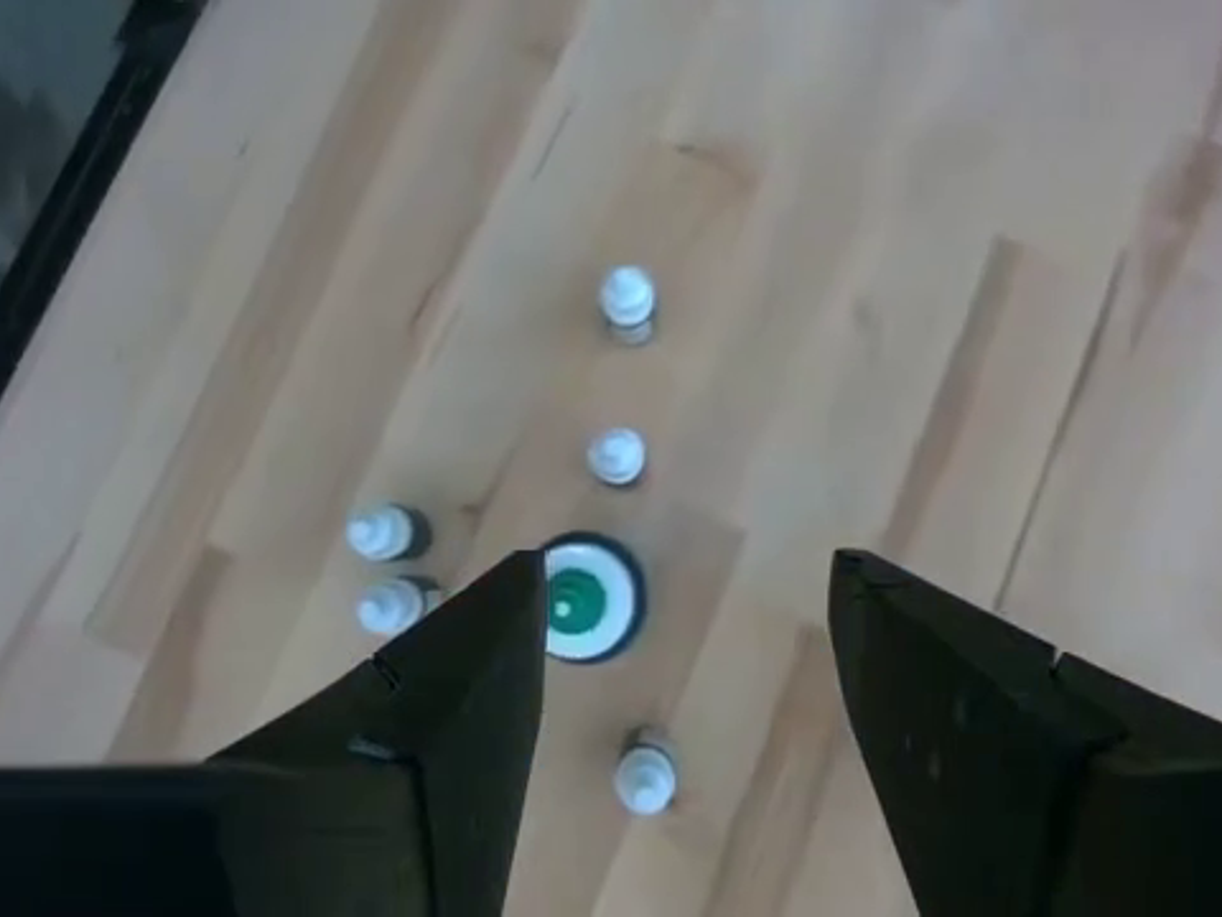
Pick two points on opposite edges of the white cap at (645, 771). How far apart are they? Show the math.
Physical size: about 1.9 cm
Endpoints: (645, 747), (645, 813)
Size in pixels = 813 - 747 = 66 px
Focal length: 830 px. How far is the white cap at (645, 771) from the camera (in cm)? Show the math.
Depth = focal length * physical size / size in pixels = 830 * 1.9 / 66 = 23.9 cm
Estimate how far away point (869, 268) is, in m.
0.30
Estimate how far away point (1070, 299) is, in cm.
29.7
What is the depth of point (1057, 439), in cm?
29.1
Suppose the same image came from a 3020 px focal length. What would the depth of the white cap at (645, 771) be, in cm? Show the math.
Depth = focal length * physical size / size in pixels = 3020 * 1.9 / 66 = 86.9 cm
